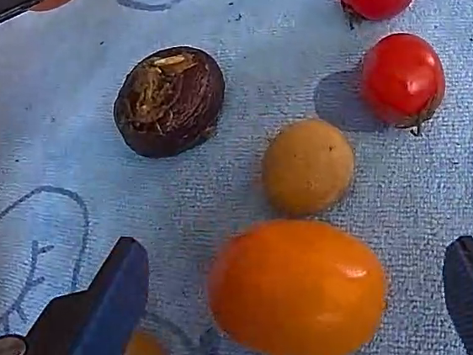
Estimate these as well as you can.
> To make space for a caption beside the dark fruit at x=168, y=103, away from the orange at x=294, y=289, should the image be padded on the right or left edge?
left
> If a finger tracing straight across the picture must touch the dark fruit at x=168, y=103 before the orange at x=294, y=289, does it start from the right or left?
left
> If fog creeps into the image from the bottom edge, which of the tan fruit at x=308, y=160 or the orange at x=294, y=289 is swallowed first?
the orange
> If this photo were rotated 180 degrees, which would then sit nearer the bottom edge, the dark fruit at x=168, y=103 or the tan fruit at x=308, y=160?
the dark fruit
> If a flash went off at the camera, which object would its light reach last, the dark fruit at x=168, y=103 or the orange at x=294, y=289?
the dark fruit
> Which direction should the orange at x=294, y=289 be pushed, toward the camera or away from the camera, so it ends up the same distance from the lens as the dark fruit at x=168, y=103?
away from the camera
